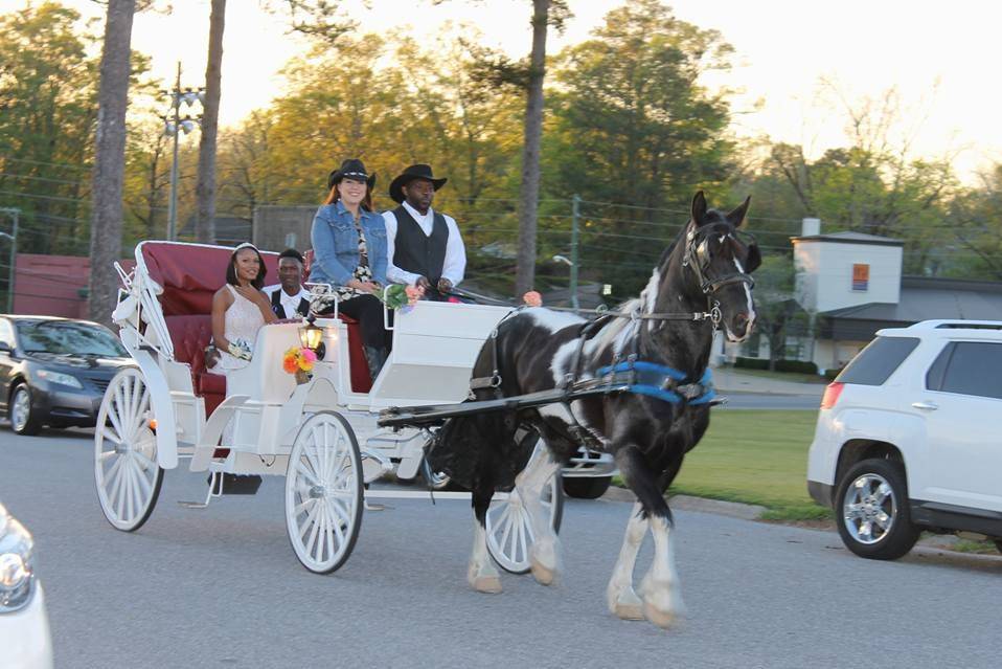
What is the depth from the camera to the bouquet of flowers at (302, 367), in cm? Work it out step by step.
Opposite edges: (300, 346), (300, 384)
True span across the view ≈ 25.7 cm
Span in pixels = 384 − 346 = 38 px
Focal length ≈ 1300 px
Depth = focal length × true span / span in pixels = 1300 × 25.7 / 38 = 879.2 cm
